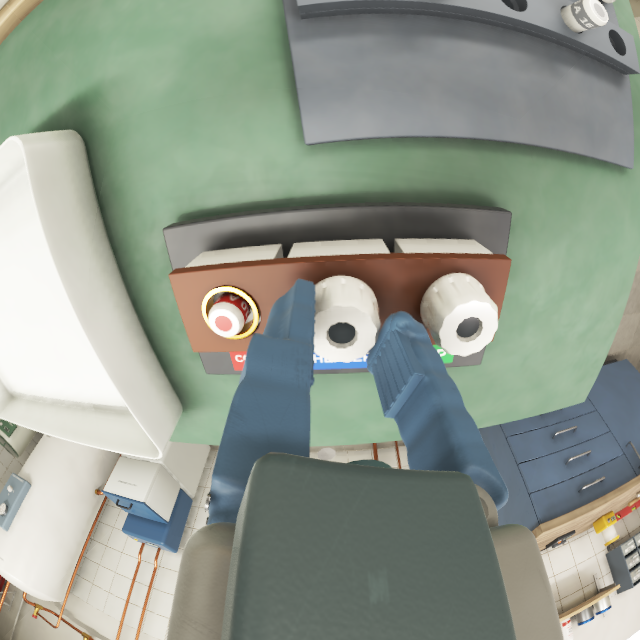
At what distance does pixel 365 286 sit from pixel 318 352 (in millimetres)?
42

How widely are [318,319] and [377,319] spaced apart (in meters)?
0.029

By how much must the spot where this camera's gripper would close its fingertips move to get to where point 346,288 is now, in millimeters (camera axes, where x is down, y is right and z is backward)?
(-11, 19, 5)

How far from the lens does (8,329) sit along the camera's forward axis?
271 millimetres

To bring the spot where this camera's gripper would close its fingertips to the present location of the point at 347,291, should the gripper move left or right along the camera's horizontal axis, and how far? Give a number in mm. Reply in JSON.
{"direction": "right", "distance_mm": 19}

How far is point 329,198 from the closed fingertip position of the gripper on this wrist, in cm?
9.0

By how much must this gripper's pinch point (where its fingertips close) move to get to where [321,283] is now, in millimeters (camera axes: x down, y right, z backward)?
(-14, 7, -3)

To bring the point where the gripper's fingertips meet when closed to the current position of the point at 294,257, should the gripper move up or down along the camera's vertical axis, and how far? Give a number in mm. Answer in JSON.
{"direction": "up", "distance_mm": 30}

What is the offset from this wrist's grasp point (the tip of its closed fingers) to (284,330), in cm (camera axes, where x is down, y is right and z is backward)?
(0.9, -0.7, 4.4)

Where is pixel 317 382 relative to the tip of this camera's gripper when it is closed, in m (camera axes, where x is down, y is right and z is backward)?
(0.064, 0.004, -0.128)

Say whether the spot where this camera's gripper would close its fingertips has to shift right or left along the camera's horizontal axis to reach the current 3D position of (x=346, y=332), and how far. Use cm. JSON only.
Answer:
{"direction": "right", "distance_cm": 1.9}

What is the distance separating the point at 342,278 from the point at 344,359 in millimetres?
42

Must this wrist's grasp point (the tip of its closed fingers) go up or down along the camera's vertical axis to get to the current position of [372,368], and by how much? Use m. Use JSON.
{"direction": "down", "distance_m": 0.029}

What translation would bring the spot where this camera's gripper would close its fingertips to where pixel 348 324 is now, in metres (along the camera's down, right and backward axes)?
(0.007, 0.020, 0.008)

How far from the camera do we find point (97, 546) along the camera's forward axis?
1.107 m

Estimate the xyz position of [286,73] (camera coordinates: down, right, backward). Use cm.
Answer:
(-16.1, -2.2, -14.6)

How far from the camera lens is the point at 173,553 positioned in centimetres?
116.4

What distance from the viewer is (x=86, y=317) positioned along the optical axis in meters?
0.179

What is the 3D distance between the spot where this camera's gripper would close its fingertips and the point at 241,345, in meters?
0.060

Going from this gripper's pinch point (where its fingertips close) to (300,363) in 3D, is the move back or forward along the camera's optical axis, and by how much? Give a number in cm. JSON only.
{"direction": "back", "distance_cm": 6.4}
